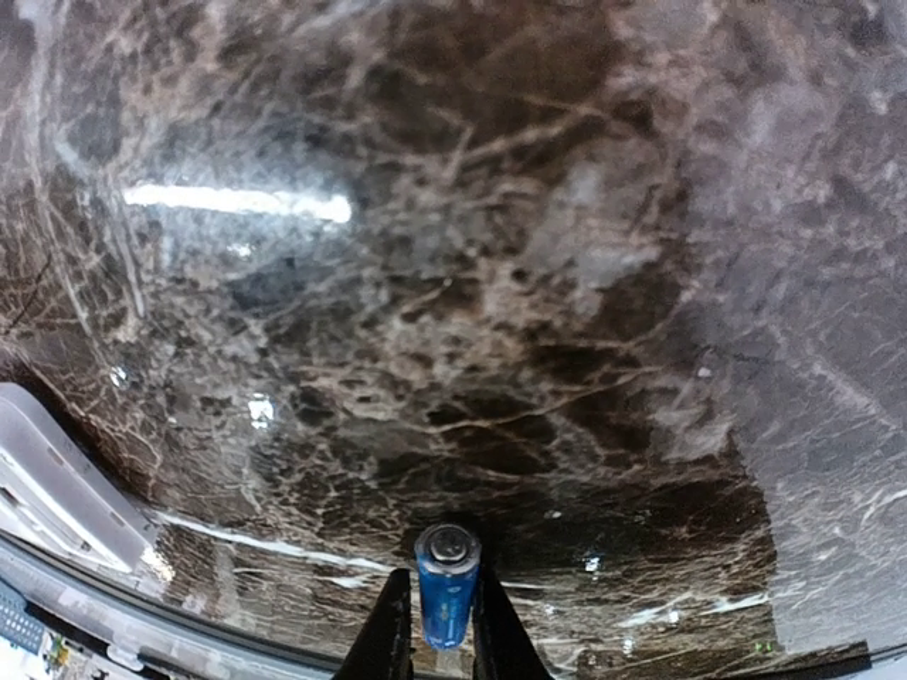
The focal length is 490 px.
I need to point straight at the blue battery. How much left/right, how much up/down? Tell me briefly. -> Just 0.0 inches to the right and 1.0 inches up.
